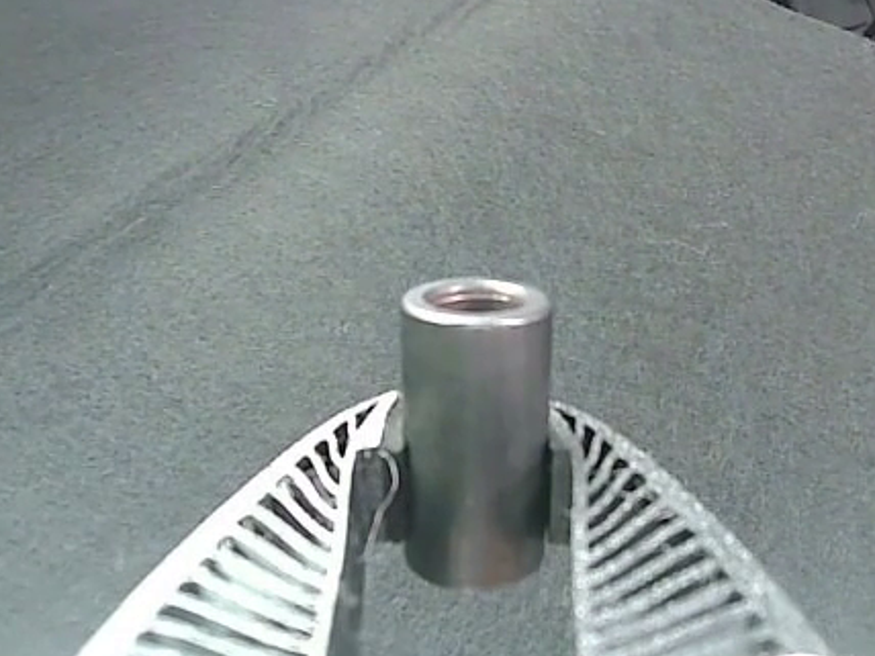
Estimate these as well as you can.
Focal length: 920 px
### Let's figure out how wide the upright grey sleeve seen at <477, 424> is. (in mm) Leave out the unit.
19

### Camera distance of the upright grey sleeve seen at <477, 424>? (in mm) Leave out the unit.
117

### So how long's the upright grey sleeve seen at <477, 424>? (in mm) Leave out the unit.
41

